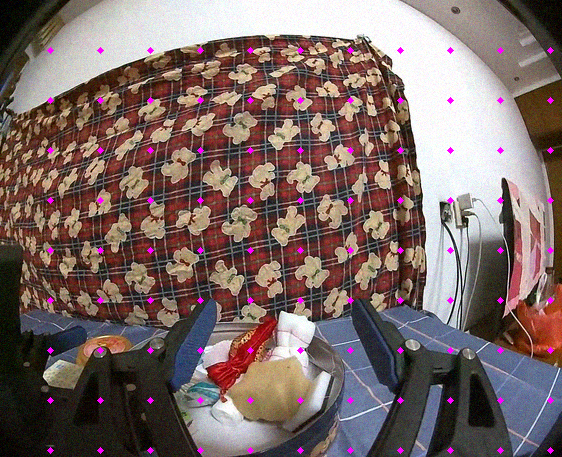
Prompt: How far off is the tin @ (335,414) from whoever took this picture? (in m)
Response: ~0.142 m.

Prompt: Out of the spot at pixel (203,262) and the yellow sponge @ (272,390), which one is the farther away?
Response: The spot at pixel (203,262).

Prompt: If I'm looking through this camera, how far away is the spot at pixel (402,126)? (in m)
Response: ~0.487 m.

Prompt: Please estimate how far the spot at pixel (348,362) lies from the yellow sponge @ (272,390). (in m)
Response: ~0.194 m.

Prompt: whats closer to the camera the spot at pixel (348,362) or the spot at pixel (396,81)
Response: The spot at pixel (348,362).

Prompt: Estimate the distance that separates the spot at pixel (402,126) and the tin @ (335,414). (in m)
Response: ~0.665 m.

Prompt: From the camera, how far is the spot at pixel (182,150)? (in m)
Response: ~0.393 m.

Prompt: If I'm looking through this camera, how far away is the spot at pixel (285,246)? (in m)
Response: ~0.469 m.

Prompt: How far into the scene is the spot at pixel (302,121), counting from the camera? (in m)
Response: ~0.465 m.

